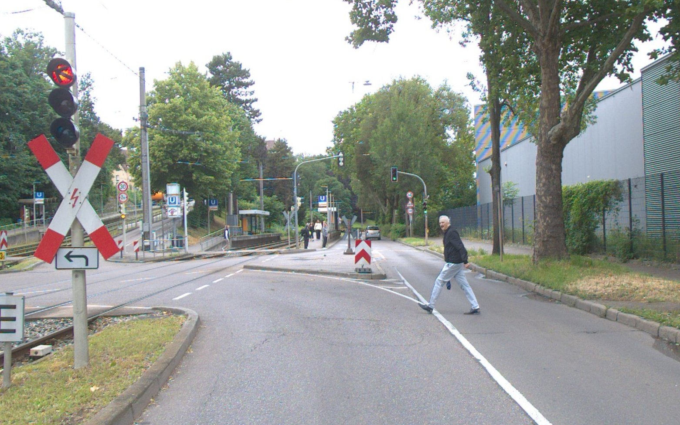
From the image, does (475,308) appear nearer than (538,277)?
Yes

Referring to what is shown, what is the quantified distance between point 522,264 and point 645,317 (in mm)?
11270

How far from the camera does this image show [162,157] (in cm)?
5694

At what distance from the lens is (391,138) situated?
67.8m

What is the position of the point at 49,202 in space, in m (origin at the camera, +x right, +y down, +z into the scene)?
(-30.65, -0.96, 75.64)

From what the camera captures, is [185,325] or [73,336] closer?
[185,325]

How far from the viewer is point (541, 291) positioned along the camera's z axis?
1694 cm

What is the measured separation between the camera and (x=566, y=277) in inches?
647

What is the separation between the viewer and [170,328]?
32.4 feet

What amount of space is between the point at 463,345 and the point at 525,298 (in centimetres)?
718

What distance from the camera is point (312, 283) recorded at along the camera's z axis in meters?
19.1

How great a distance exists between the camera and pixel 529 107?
87.1ft

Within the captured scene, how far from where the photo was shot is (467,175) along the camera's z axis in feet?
258

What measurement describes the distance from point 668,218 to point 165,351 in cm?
1705

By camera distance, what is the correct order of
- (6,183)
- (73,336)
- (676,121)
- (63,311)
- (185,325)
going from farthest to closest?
(6,183) → (676,121) → (63,311) → (73,336) → (185,325)

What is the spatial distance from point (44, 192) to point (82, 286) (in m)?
63.2

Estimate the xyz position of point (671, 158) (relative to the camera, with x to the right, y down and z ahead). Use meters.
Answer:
(12.57, -1.98, 26.24)

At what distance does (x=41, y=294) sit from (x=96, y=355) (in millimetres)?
12248

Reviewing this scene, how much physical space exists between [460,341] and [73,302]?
31.7 ft

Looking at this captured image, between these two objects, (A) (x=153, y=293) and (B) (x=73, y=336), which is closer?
(B) (x=73, y=336)

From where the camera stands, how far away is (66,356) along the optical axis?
8.33m

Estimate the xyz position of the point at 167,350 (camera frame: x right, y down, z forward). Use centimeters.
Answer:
(-193, 147, 794)

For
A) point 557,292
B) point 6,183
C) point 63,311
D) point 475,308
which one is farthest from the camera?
point 6,183
